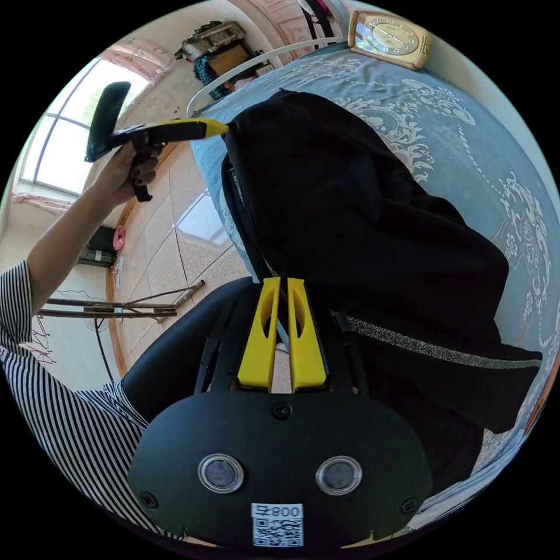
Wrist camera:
What's the distance from my viewpoint to the point at (174, 286)?
1.32 meters
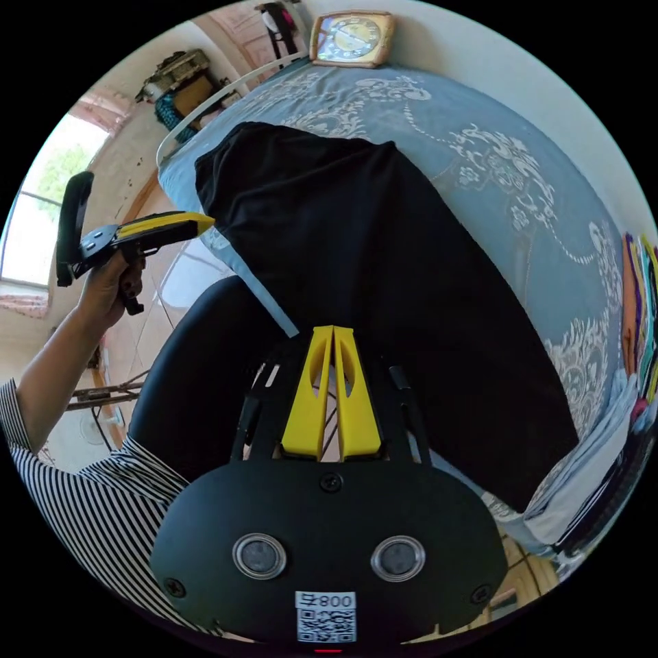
What's the distance from my viewpoint to the point at (443, 251)?
0.21 meters
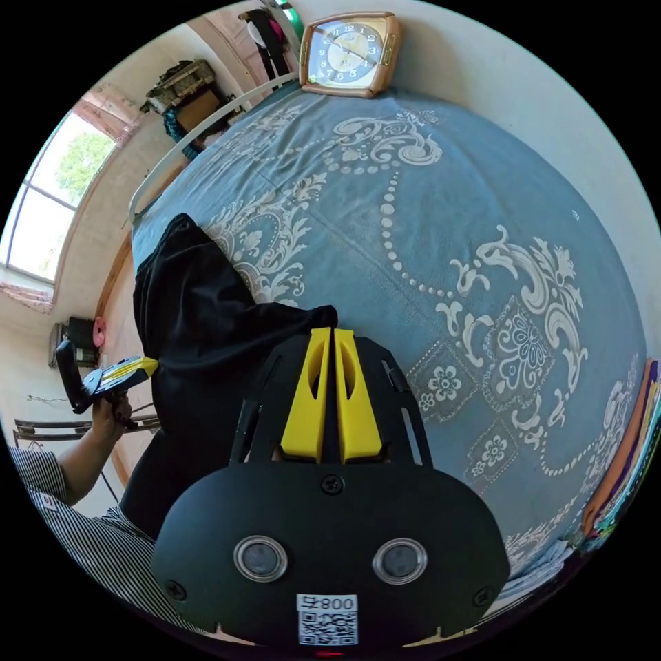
What's the distance from my viewpoint to the point at (223, 424)?
0.26 meters
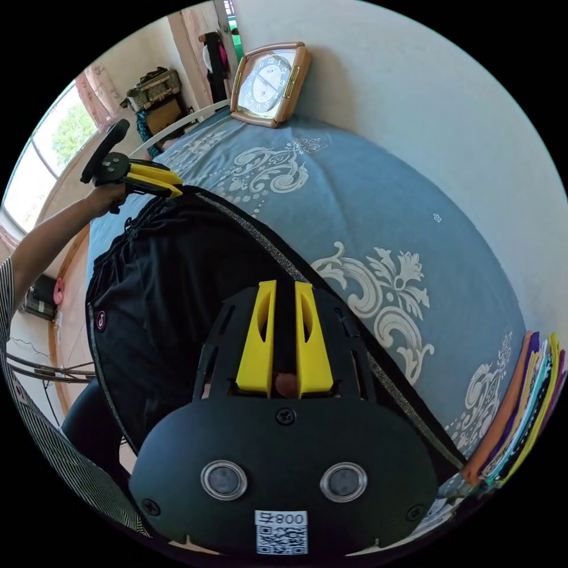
What's the distance from my viewpoint to the point at (361, 264)?
0.28 meters
